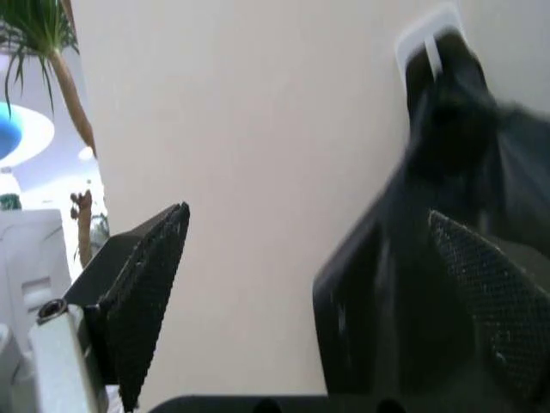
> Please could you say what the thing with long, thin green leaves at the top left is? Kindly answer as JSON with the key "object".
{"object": "plant"}
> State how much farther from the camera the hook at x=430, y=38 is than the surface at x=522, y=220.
The hook at x=430, y=38 is 41 mm farther back.
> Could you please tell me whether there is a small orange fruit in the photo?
No, there is no small orange fruit in view.
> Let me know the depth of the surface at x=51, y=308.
Looks like 69 mm.
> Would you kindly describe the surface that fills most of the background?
It is a plain, pale, cream-coloured wall.
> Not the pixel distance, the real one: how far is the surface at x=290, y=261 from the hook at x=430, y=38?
~200 mm
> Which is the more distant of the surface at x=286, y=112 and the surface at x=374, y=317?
The surface at x=286, y=112.
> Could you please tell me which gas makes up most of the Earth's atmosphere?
Nitrogen
